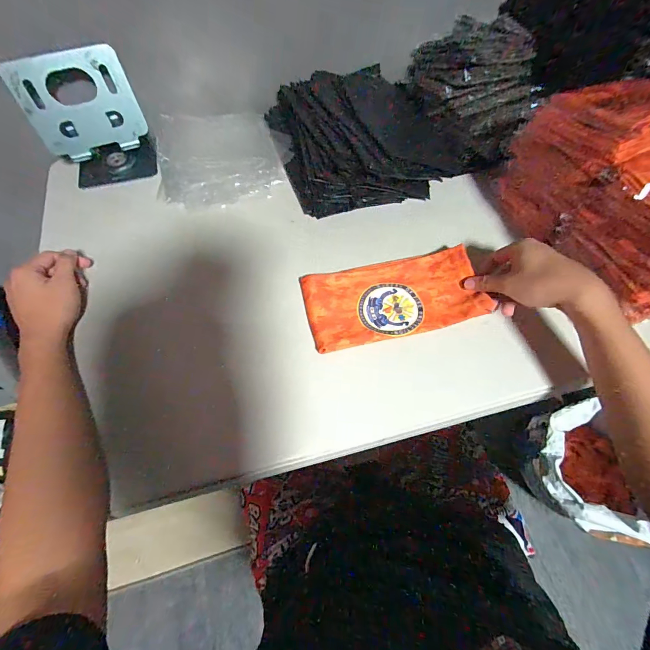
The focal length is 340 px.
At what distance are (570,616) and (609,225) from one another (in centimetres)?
106.0

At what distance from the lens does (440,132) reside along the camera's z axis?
564 millimetres

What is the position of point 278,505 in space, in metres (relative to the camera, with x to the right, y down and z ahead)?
(-0.072, 0.278, 0.521)

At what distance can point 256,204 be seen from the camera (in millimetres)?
559

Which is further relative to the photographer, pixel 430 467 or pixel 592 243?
pixel 430 467

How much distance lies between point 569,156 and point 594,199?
62 mm

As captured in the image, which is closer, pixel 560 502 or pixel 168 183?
pixel 168 183

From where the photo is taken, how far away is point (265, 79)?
2.070ft

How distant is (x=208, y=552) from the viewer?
0.95m

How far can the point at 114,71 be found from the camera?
493mm

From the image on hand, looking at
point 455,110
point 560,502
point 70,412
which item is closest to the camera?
point 70,412

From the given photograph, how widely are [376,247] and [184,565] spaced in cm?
97.7

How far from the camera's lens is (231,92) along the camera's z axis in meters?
0.61

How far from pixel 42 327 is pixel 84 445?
149 millimetres

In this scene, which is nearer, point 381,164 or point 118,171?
point 381,164

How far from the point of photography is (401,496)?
20.12 inches

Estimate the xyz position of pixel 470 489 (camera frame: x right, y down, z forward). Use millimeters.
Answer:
(222, 252, 514)

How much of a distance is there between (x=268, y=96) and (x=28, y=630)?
30.90 inches

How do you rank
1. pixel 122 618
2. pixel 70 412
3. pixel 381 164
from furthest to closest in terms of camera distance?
pixel 122 618
pixel 381 164
pixel 70 412

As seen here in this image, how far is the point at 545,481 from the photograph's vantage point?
68.3cm

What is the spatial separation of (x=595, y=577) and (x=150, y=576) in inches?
45.99

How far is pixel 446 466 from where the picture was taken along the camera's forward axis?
538mm

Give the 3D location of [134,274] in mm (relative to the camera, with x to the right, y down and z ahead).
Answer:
(-300, -79, 529)
